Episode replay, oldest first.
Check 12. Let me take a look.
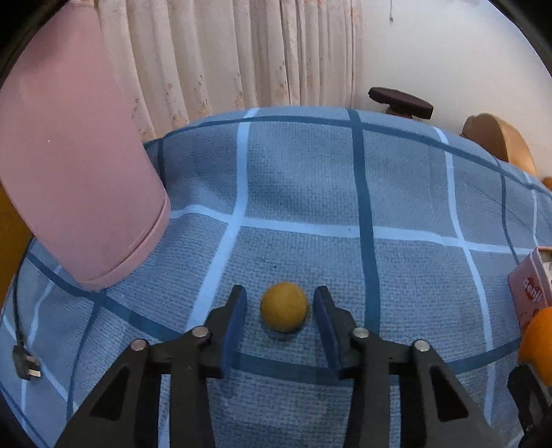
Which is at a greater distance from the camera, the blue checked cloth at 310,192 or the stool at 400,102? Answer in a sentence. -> Checking the blue checked cloth at 310,192 against the stool at 400,102, the farther from the camera turns out to be the stool.
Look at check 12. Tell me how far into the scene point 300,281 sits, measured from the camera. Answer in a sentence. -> The z-distance from the camera to point 300,281 is 5.3 inches.
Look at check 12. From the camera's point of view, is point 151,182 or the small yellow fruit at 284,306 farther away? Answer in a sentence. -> Of the small yellow fruit at 284,306 and point 151,182, the more distant from the viewpoint is point 151,182.
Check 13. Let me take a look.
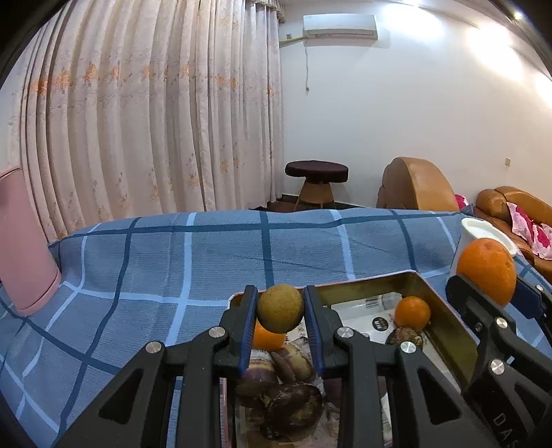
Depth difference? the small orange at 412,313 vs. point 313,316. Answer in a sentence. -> The small orange at 412,313 is more remote from the camera than point 313,316 by 3.0 inches.
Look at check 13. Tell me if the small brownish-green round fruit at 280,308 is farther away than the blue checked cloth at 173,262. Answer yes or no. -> No.
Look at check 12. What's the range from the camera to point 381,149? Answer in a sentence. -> Point 381,149 appears at a camera distance of 6.5 inches.
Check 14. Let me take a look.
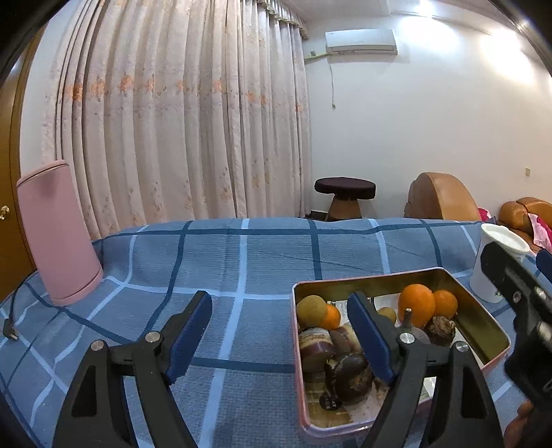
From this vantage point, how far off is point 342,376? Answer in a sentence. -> Looking through the camera, point 342,376 is about 4.9 inches away.
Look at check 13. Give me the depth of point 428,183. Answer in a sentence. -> From the lens, point 428,183 is about 37.8 inches away.
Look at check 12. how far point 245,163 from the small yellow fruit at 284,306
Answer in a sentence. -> A string stretched from point 245,163 to the small yellow fruit at 284,306 would measure 5.1 inches.
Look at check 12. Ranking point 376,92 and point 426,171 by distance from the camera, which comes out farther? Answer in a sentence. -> Between point 376,92 and point 426,171, the object deeper in the scene is point 376,92.
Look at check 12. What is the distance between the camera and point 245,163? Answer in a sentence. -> The range from the camera to point 245,163 is 7.0 inches.
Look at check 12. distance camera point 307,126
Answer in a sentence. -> From where the picture was taken, point 307,126 is about 6.8 inches away.
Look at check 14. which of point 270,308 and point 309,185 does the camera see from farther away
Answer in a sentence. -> Of point 270,308 and point 309,185, the more remote from the camera is point 309,185.
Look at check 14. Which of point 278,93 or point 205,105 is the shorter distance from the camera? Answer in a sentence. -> Between point 278,93 and point 205,105, the one that comes first in depth is point 205,105.
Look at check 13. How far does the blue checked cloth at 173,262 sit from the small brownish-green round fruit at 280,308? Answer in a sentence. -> The blue checked cloth at 173,262 lies at a distance from the small brownish-green round fruit at 280,308 of about 8.2 inches.
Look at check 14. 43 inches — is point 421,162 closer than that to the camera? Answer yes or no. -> No.
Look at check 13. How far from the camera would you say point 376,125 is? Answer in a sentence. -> The z-distance from the camera to point 376,125 is 74.5 inches.
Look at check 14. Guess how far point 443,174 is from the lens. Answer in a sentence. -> Point 443,174 sits 42.2 inches from the camera.
